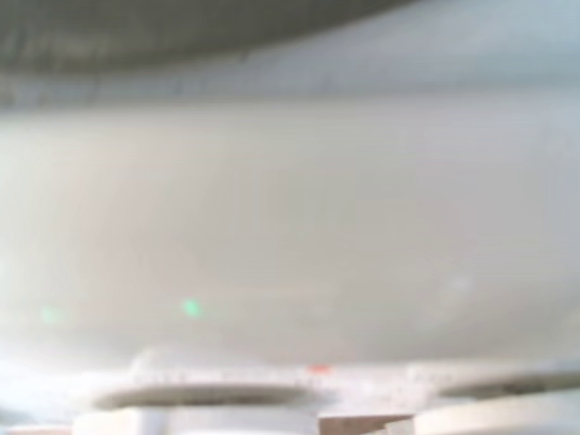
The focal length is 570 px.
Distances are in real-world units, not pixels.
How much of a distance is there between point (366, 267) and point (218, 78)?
2.8 cm

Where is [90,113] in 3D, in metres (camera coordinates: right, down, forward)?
(-0.022, -0.011, 0.063)

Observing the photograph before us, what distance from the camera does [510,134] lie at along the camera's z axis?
0.198 ft

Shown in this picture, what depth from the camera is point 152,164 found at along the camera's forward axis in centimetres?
6.1

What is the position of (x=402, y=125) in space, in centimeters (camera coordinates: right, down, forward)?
(1.2, -1.0, 6.1)

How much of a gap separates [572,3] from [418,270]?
35mm

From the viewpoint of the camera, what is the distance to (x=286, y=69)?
6.6 centimetres

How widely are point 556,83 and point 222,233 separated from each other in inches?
1.57

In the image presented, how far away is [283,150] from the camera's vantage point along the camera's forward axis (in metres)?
0.061

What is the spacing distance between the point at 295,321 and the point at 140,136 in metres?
0.029

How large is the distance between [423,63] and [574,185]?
0.070 ft

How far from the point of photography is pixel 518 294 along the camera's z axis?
64 millimetres

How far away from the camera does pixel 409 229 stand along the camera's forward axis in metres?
0.061

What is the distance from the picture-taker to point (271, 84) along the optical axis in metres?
0.067

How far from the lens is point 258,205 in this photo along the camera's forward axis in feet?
0.201

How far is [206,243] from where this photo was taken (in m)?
0.062

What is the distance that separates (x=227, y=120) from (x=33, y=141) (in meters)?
0.021

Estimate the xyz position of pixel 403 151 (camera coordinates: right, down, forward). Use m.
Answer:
(0.012, -0.007, 0.061)
